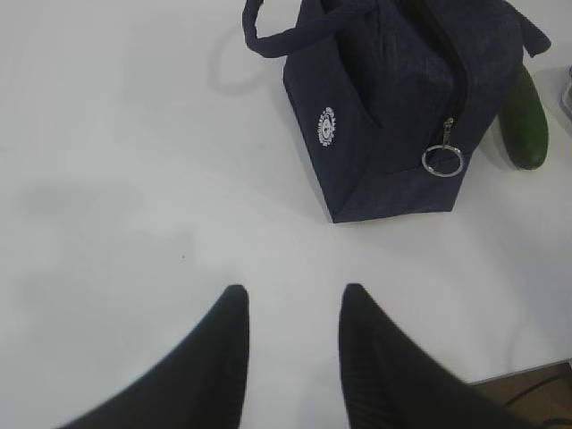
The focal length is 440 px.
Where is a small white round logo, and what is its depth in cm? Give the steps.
Pixel: (326, 124)
Edge pixels: (326, 107), (326, 146)
Span in pixels = 146 - 107 = 39 px
Real span ≈ 3.3 cm
Distance = focal length × real span / span in pixels = 440 × 3.3 / 39 = 37.2 cm
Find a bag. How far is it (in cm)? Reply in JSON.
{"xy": [398, 84], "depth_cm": 28.0}
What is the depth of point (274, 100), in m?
0.481
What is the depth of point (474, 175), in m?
0.439
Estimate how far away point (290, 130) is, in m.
0.457
